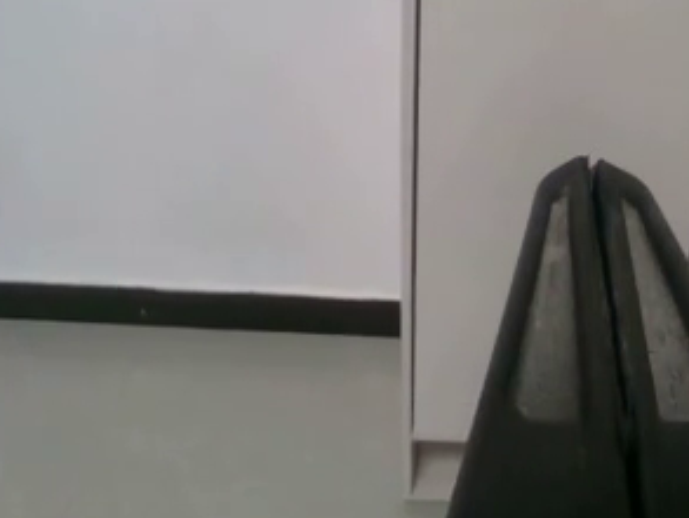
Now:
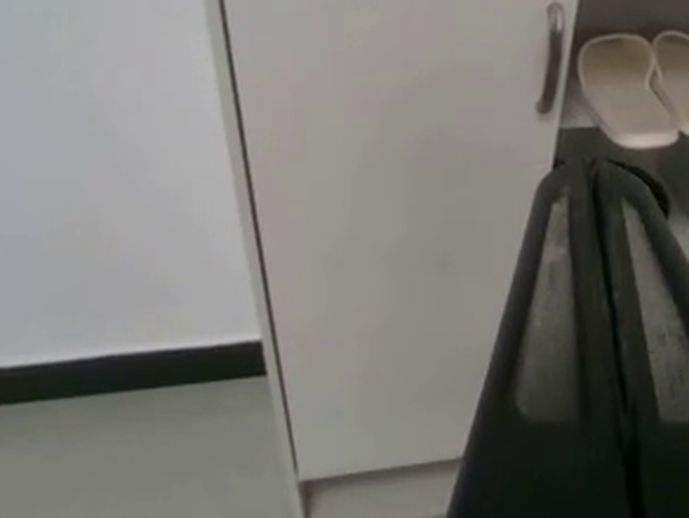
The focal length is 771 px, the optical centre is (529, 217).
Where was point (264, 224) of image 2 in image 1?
[425, 164]
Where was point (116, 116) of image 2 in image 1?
[290, 57]
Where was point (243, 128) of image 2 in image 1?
[420, 59]
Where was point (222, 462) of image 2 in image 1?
[339, 413]
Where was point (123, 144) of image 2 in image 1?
[292, 86]
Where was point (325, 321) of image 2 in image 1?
[467, 276]
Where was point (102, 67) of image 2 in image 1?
[284, 6]
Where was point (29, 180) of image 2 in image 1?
[203, 110]
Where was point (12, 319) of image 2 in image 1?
[170, 244]
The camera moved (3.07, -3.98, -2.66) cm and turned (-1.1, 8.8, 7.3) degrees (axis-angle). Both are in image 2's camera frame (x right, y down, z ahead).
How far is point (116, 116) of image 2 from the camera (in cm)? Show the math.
Same point in image 1: (290, 57)
Lens distortion: small
Without the rotation = (290, 57) rotated by (1.1, -8.8, -7.3) degrees = (130, 72)
Parallax in y = 72 - 116 = -44 px
Pixels from centre = 72 - 217 = -145 px
Depth = (focal length × move down - pixels from centre × move ahead) / parallax = (771 × (-3.98) - (-145) × (-2.66)) / (-44) = (-3068.58 - 385.7) / (-44) = -3454.28 / (-44) = 78.5 cm
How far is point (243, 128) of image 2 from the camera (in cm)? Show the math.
Same point in image 1: (420, 59)
Lens distortion: small
Without the rotation = (420, 59) rotated by (1.1, -8.8, -7.3) degrees = (274, 61)
Parallax in y = 61 - 128 = -67 px
Pixels from centre = 61 - 217 = -156 px
Depth = (focal length × move down - pixels from centre × move ahead) / parallax = (771 × (-3.98) - (-156) × (-2.66)) / (-67) = (-3068.58 - 414.96) / (-67) = -3483.54 / (-67) = 52.0 cm
